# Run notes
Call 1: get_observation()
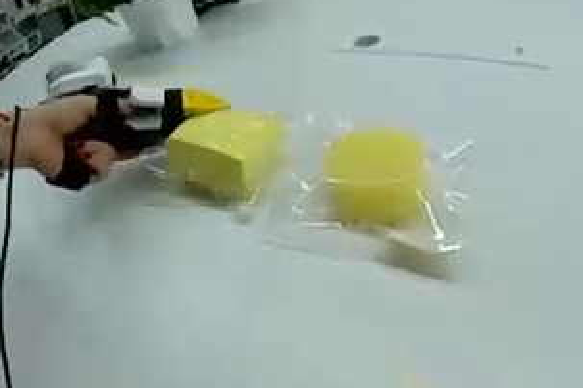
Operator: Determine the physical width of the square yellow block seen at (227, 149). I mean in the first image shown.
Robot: Close to 0.106 meters.
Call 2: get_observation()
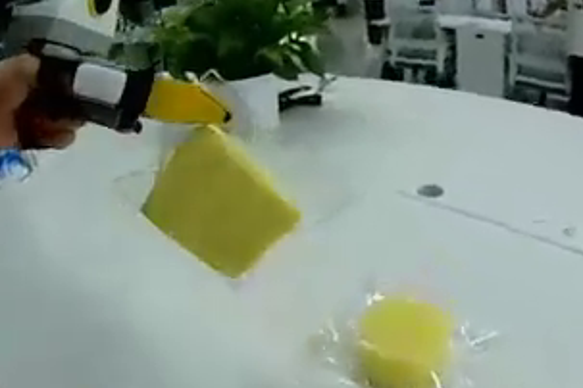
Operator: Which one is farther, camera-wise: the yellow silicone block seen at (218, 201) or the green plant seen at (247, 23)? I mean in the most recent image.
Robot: The green plant is the more distant one.
